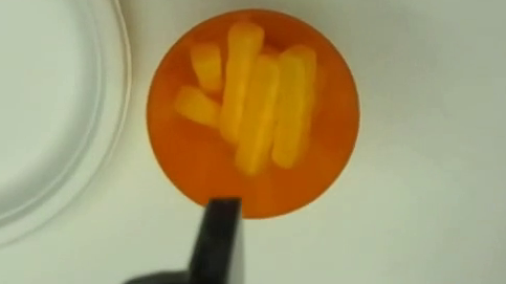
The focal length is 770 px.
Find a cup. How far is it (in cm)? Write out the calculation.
Pixel: (192, 153)
Edge pixels: (151, 84), (355, 140)
Apparent size = sqrt((355 - 151)^2 + (140 - 84)^2) = 212 px
Actual size ≈ 8.4 cm
Distance = focal length * actual size / apparent size = 770 * 8.4 / 212 = 30.5 cm
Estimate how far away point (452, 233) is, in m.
0.384
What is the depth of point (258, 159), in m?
0.295
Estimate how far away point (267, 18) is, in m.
0.303
